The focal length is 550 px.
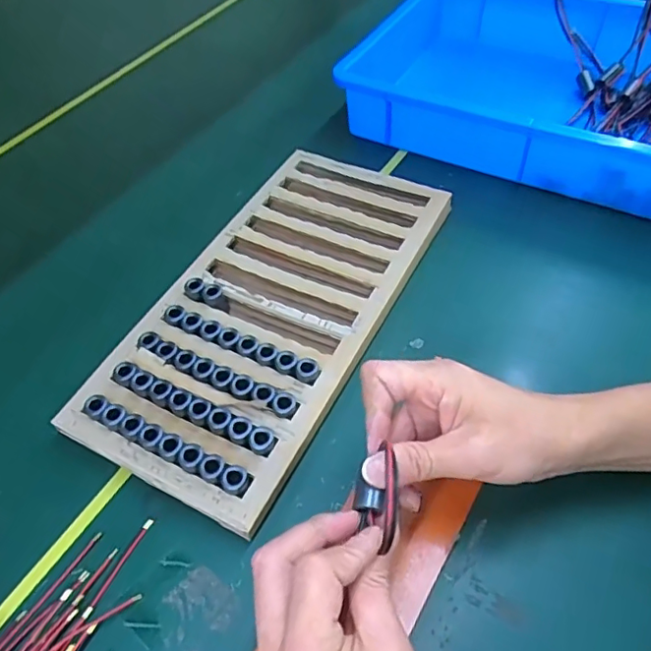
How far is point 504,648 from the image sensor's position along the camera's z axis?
1.056 feet

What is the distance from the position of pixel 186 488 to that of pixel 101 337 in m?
0.149

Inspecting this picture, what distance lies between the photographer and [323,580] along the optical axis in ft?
0.829

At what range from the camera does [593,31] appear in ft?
2.040

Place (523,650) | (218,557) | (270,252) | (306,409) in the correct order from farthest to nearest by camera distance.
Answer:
(270,252), (306,409), (218,557), (523,650)

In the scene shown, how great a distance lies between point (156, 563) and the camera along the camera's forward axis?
0.359 meters

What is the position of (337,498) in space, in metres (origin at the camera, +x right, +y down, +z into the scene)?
(0.008, 0.119, 0.378)

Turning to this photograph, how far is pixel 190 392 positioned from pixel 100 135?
1.578 ft

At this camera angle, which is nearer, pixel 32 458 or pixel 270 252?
pixel 32 458

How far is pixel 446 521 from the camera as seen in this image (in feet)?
1.180

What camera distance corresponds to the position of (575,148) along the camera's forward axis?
0.488 metres

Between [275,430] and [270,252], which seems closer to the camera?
[275,430]

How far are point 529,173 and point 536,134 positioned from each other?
5.1 centimetres

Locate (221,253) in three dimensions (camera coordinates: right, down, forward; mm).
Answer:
(-93, -65, 492)

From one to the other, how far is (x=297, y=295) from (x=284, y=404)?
0.368ft

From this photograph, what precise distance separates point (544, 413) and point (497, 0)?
54.9cm

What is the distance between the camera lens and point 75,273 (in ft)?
1.665

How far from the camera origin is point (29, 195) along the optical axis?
0.633 meters

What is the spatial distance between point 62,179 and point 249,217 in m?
0.308

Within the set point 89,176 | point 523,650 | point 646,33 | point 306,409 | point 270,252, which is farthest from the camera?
point 89,176

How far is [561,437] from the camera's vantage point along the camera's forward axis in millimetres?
309

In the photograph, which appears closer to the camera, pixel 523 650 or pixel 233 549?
pixel 523 650

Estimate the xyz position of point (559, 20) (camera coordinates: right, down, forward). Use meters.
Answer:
(0.267, -0.350, 0.628)
